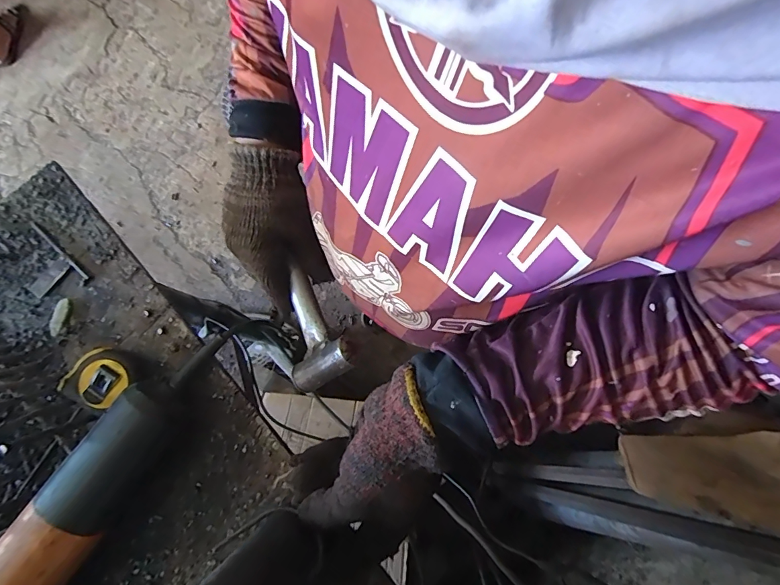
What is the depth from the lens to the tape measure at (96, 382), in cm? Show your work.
Opposite edges: (75, 401), (125, 352)
Physical span across the line of sight ≈ 6.2 cm
Span in the image = √((125 − 75)² + (401 − 352)²) = 70 px
Focal length ≈ 410 px
Distance = focal length × physical span / span in the image = 410 × 6.2 / 70 = 36.3 cm
